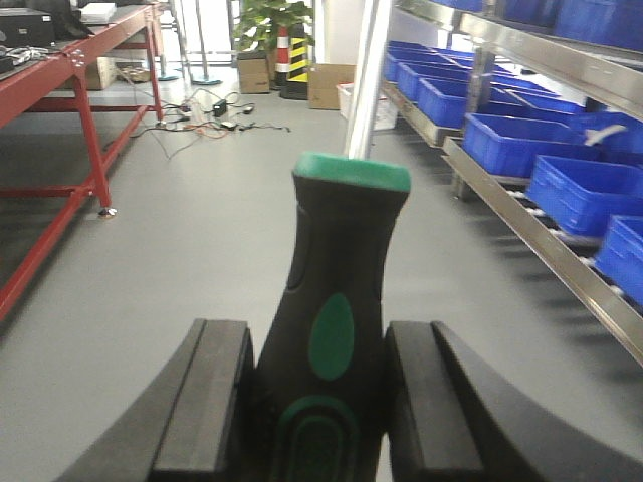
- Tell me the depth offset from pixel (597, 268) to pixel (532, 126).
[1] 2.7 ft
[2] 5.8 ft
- 1
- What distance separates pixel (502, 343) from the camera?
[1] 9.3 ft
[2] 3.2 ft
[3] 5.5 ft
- 3
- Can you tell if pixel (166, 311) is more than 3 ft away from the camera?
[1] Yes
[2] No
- 1
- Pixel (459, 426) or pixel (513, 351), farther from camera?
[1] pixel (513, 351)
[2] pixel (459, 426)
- 1
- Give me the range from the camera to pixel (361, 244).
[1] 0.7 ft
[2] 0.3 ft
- 2
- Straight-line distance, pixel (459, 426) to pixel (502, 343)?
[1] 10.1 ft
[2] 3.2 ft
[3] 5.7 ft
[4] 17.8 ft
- 3
